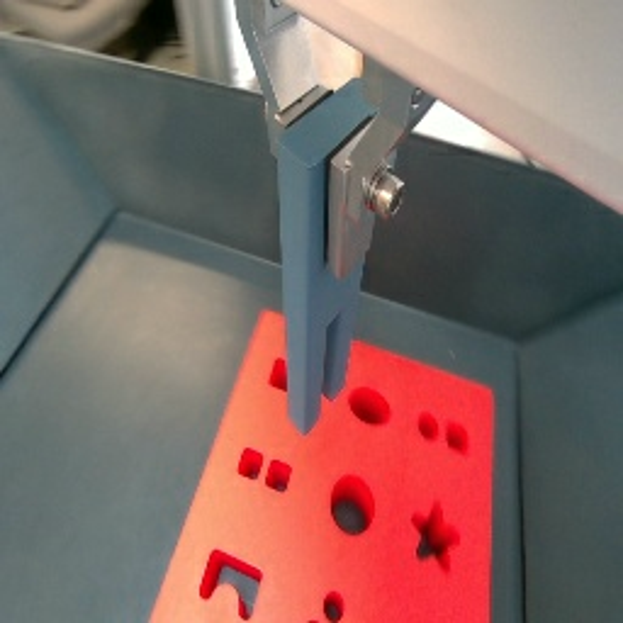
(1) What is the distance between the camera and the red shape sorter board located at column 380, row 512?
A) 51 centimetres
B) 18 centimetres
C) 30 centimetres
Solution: C
